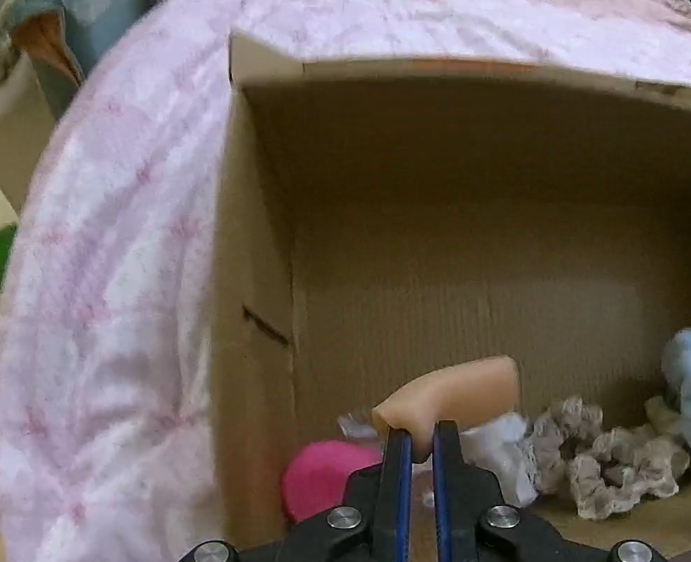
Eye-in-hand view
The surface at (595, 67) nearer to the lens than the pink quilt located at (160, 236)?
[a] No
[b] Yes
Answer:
[a]
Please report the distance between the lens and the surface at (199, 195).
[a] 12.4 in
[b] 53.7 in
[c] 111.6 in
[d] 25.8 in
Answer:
[a]
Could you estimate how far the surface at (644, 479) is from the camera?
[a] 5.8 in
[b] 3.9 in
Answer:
[a]
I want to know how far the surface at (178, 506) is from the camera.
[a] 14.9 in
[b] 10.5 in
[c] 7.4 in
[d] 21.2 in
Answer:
[c]
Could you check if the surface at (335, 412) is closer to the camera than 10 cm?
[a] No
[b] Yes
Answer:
[a]
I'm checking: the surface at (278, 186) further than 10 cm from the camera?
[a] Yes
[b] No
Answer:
[a]
